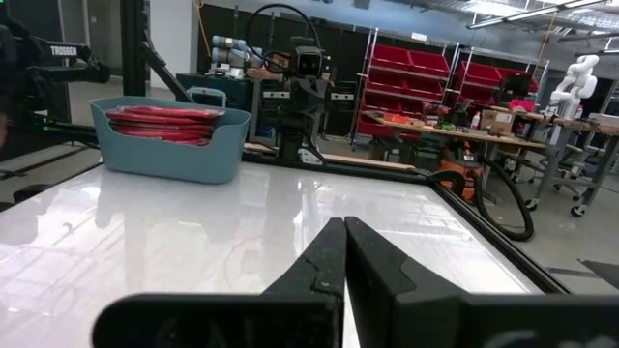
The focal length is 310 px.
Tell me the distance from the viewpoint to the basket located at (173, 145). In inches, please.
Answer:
20.7 inches.
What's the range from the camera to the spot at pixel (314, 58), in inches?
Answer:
22.2 inches.
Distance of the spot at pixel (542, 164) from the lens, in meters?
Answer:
3.459 meters.
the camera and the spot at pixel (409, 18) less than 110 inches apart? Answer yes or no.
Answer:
No.
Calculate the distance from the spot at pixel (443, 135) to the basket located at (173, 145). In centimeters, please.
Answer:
301.5 centimeters.
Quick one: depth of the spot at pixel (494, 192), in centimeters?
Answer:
323.0 centimeters.
